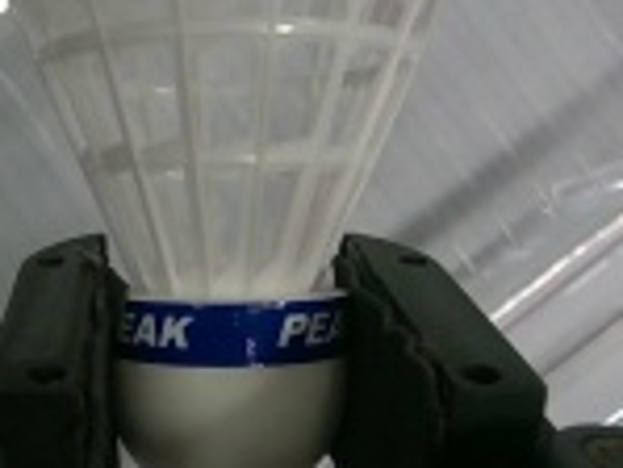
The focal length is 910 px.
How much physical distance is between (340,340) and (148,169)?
0.03m

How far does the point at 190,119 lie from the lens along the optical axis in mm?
82

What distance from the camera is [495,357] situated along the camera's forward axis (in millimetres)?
83

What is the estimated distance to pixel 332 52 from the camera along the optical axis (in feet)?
0.27

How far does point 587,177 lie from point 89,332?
135 mm

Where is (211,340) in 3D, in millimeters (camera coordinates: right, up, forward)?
(-10, -10, 89)

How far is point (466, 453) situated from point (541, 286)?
4.71 inches

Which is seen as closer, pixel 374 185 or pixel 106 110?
pixel 106 110

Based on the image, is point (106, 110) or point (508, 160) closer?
point (106, 110)

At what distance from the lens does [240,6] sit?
0.258 feet

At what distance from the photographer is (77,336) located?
0.267 feet

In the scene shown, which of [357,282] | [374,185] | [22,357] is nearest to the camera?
[22,357]

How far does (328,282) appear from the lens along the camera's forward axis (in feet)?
0.32

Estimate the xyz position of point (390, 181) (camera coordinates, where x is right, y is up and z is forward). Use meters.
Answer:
(0.015, 0.010, 0.186)

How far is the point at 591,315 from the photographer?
194 millimetres

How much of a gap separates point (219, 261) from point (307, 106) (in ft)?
0.06

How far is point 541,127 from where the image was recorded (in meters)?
0.19

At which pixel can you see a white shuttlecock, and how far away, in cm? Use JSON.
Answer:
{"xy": [236, 98], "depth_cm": 8.2}

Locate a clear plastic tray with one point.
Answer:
(591, 202)
